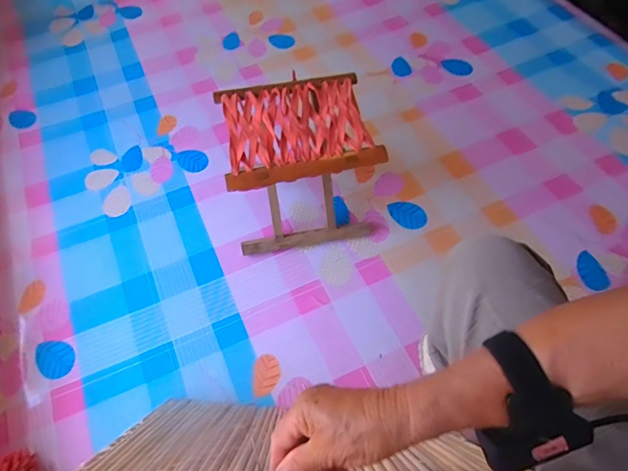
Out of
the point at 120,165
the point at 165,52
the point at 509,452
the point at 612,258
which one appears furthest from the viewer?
the point at 165,52

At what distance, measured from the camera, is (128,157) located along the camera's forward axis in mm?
998

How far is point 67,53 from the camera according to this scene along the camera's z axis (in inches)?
45.54

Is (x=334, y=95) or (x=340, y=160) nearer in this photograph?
(x=340, y=160)

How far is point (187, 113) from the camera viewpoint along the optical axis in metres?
1.081

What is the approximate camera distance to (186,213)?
930mm

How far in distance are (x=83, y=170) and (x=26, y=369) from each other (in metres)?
0.466

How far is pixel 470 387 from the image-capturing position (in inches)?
11.06

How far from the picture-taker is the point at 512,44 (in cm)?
122.6

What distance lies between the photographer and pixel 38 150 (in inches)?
38.75

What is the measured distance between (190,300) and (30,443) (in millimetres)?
367

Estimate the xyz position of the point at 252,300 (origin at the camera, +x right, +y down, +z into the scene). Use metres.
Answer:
(-0.126, 0.131, 0.838)

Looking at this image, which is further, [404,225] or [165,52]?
[165,52]

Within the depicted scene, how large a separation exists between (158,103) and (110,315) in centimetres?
59.3

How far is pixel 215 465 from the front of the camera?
403 mm

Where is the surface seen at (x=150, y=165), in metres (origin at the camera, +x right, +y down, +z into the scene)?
(-0.405, -0.171, 0.991)

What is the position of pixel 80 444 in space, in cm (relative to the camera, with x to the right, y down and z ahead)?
(-40.7, 36.3, 69.0)

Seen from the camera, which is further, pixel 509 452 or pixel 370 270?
pixel 370 270

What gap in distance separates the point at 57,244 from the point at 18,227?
10.3 cm

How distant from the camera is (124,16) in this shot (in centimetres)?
125.2

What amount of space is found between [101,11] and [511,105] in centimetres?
123.4

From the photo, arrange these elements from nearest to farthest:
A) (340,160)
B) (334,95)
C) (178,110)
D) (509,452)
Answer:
(509,452), (340,160), (334,95), (178,110)

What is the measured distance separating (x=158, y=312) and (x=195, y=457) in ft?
1.437
